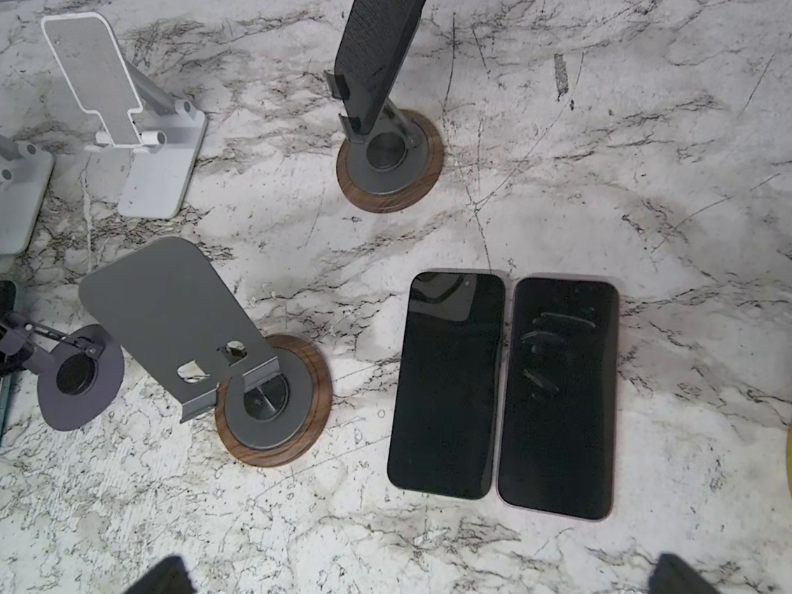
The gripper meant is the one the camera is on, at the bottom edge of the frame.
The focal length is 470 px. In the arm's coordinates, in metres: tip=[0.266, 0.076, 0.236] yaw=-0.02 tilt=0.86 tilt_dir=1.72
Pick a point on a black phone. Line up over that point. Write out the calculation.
Black phone: at (442, 435)
Going straight down, the gripper lands at: (487, 544)
Error right in the image ~ -0.027 m
Error up in the image ~ 0.063 m
Image right, in the arm's axes = (cos(yaw), sin(yaw)) = (cos(-0.02), sin(-0.02)) = (1.000, -0.020)
Image up, in the arm's axes = (-sin(yaw), cos(yaw)) = (0.020, 1.000)
Move = error right * image right + error up * image up = -0.027 * (1.000, -0.020) + 0.063 * (0.020, 1.000) = (-0.026, 0.064) m
New position = tip + move = (0.266, 0.076) + (-0.026, 0.064) = (0.240, 0.140) m
Length of the move = sqrt((-0.026)**2 + 0.064**2) = 0.069 m
Already lined up (within 0.02 m)? 0.069 >= 0.02, so no
